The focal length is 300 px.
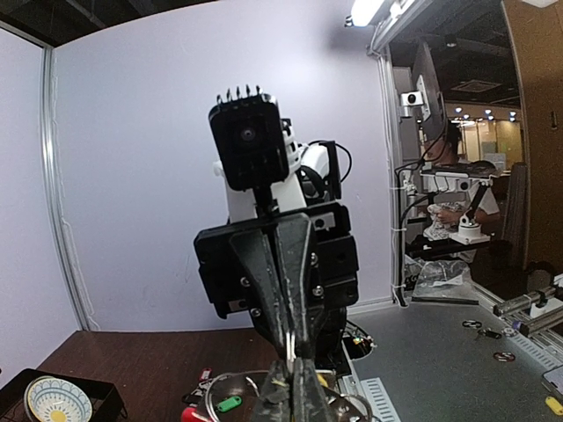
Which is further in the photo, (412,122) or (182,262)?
(182,262)

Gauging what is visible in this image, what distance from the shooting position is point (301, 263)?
13.9cm

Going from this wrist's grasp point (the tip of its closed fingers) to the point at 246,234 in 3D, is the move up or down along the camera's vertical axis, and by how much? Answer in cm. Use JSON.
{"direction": "up", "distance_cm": 4.4}

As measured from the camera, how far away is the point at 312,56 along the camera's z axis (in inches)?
27.77

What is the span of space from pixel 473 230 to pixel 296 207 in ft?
4.239

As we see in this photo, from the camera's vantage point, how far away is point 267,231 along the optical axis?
16.8cm

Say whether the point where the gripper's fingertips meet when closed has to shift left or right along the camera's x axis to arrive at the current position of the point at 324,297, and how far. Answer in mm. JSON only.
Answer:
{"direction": "right", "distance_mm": 21}

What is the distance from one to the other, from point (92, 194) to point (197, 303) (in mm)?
454

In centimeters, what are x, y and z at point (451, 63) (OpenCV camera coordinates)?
(237.3, -228.8, 348.7)

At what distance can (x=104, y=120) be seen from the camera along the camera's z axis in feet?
2.327

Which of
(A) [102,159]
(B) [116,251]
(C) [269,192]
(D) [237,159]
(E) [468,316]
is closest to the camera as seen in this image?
(D) [237,159]

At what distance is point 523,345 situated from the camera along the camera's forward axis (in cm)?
47.0

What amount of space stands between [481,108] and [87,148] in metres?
4.974

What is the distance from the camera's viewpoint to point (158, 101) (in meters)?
0.710

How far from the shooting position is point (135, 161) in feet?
2.412

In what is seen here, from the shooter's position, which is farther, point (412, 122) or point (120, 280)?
point (120, 280)

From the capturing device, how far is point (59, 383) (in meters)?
0.380

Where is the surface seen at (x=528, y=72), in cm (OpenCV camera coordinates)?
(222.9, -137.7, 190.8)

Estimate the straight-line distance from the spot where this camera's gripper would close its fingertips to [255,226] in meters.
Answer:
0.092

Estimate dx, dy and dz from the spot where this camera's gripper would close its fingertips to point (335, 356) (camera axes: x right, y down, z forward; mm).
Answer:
(97, 241, 490)

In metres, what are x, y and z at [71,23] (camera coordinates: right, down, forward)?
(-2.198, -1.978, 1.957)

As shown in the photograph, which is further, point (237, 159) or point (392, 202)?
point (392, 202)

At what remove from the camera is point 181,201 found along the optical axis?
76.0 cm

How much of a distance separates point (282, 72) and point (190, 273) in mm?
605

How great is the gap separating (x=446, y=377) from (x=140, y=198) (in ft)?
2.813

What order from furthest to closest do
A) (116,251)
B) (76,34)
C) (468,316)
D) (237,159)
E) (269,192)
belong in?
1. (76,34)
2. (116,251)
3. (468,316)
4. (269,192)
5. (237,159)

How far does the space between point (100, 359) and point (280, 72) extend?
89.0 cm
